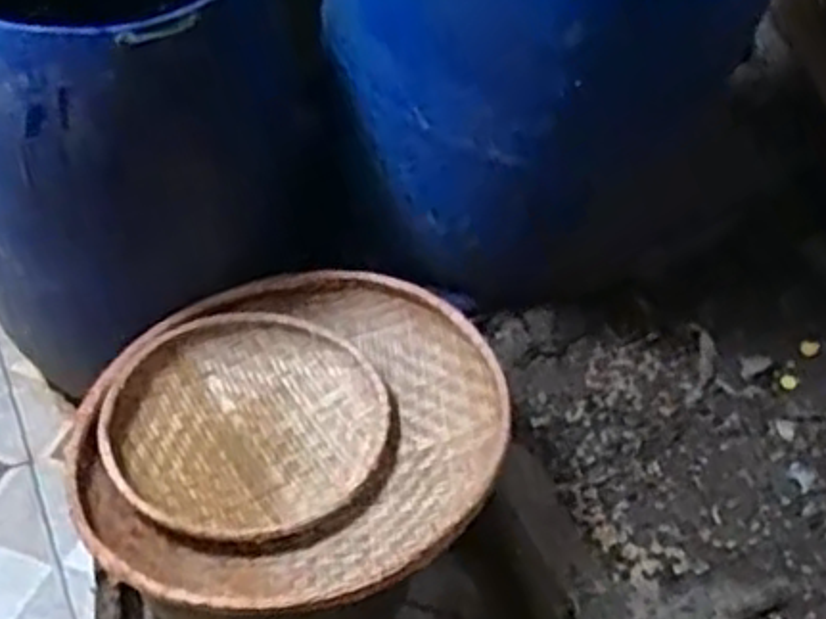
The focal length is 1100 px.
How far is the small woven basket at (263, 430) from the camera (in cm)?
148.7
